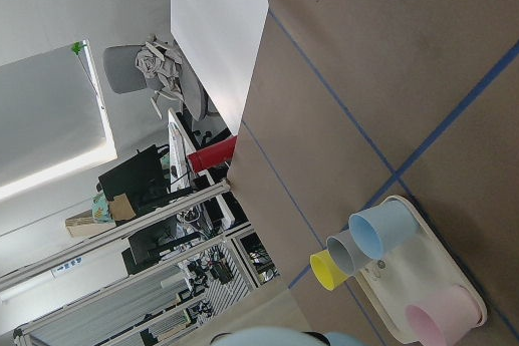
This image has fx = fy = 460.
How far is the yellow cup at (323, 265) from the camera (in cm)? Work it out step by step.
True size: about 7.6 cm
Endpoints: (314, 254), (338, 285)
Apparent size = sqrt((338 - 314)^2 + (285 - 254)^2) = 39 px
Depth = focal length * true size / apparent size = 460 * 7.6 / 39 = 89.6 cm
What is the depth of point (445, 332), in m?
0.640
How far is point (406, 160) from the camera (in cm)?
70.2
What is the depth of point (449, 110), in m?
0.591
